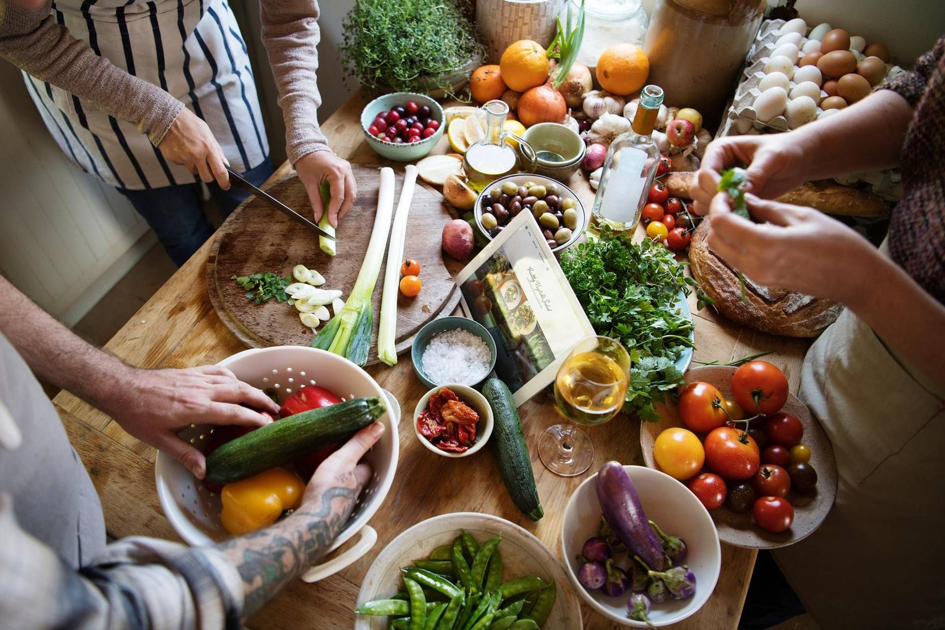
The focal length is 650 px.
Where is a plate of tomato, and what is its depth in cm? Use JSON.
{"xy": [745, 455], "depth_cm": 74.5}
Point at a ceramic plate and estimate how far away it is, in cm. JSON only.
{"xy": [803, 503], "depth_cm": 74.4}
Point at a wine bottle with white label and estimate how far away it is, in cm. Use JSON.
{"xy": [629, 168], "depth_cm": 101.6}
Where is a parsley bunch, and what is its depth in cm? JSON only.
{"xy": [635, 309], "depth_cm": 84.1}
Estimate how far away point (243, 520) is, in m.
0.643
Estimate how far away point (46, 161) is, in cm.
124.9
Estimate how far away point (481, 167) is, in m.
1.053
